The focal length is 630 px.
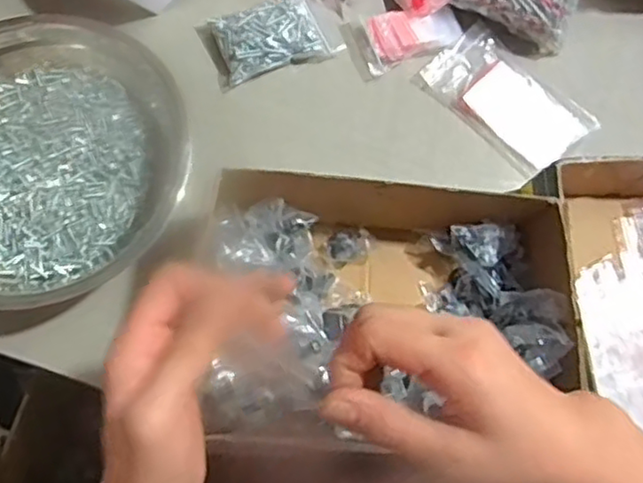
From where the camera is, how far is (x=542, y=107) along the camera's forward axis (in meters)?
0.617

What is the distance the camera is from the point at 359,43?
617mm

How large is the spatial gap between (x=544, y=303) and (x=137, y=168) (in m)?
0.354

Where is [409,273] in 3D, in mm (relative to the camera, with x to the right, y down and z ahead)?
(75, 23, 570)

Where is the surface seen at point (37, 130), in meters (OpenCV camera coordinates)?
(-0.257, -0.103, 0.547)

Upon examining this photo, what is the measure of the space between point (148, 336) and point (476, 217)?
320 millimetres

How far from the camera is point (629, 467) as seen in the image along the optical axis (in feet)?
1.105

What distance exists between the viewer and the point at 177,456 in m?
0.310

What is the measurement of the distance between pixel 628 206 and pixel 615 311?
10.3 centimetres

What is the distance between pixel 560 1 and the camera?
1.972 feet

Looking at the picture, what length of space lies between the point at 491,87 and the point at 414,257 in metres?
0.196

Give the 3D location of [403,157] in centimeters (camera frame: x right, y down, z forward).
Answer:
(7.7, -8.4, 60.6)

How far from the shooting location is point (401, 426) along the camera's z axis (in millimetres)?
315

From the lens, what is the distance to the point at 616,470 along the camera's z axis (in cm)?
33.2

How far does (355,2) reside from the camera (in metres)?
0.632

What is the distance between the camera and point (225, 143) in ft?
2.003
